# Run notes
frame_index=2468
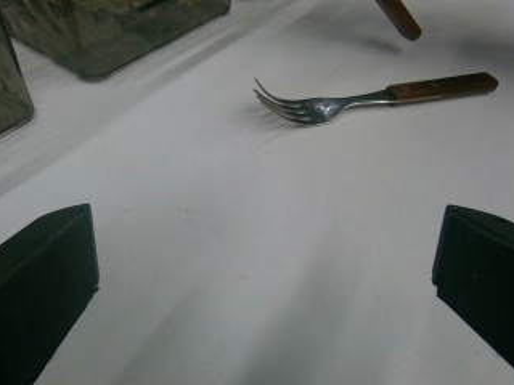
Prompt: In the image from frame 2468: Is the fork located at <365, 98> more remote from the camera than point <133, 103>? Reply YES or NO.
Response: YES

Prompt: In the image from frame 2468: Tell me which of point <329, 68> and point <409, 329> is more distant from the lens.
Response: Point <329, 68> sits farther back.

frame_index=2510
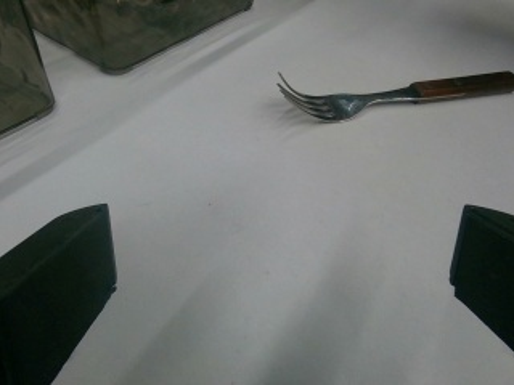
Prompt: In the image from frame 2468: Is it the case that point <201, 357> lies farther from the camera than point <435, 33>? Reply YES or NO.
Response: NO

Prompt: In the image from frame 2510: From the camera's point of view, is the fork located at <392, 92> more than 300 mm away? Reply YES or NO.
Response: NO

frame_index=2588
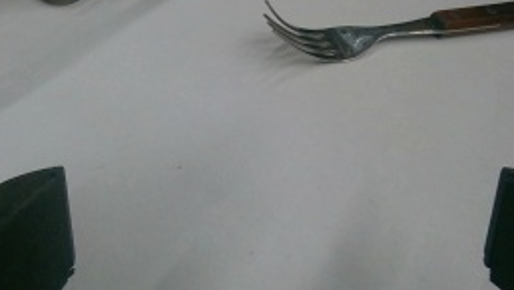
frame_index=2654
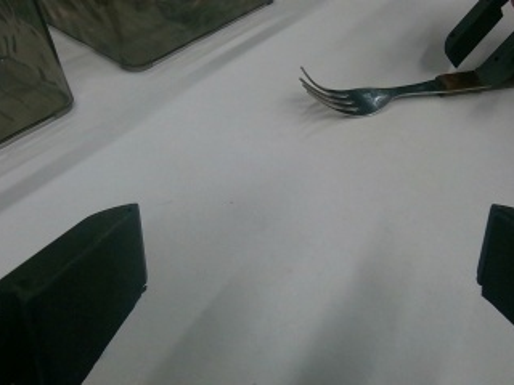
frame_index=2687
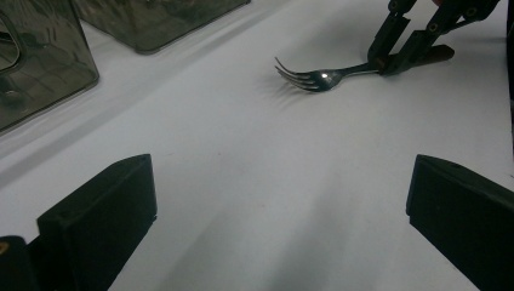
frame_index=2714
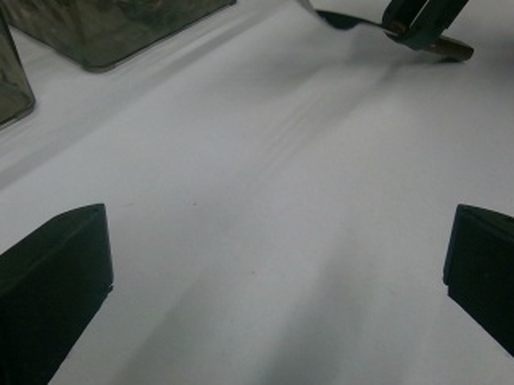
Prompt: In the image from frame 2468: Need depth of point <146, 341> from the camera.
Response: Estimated at 118 mm.

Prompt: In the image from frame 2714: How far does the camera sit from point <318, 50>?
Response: Looks like 253 mm.

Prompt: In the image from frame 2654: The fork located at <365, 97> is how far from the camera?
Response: 205 mm or so.

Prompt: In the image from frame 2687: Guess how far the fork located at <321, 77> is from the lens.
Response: Its depth is about 207 mm.

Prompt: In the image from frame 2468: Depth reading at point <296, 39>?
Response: I'd estimate 277 mm.

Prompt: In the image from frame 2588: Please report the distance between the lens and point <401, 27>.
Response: It's 225 mm away.

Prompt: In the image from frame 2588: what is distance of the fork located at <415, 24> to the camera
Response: Around 228 mm.

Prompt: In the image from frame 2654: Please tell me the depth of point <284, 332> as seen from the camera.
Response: Somewhere near 121 mm.

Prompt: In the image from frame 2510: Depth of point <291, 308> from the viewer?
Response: 131 mm from the camera.

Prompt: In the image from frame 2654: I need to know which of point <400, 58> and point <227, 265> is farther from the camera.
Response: The more distant is point <400, 58>.

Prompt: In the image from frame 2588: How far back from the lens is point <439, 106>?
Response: Roughly 200 mm.

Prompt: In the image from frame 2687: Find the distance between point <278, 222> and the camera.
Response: Approximately 131 mm.

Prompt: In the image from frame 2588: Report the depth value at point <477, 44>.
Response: The camera is 238 mm from point <477, 44>.

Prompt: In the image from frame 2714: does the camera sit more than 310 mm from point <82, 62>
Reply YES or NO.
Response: NO

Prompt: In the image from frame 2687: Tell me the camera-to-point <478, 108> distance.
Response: 217 mm from the camera.

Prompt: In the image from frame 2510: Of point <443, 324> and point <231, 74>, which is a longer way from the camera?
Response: I'd go with point <231, 74>.

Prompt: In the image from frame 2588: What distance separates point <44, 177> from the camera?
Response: Its depth is about 78 mm.

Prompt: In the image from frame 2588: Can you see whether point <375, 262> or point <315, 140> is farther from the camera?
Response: point <315, 140>

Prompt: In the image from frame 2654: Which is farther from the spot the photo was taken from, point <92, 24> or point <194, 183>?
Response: Point <92, 24>.

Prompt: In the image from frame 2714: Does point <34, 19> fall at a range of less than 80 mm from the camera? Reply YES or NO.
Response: NO

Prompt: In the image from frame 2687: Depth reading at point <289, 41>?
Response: I'd say 241 mm.

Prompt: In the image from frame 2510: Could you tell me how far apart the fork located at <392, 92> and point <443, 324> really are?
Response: Roughly 149 mm.

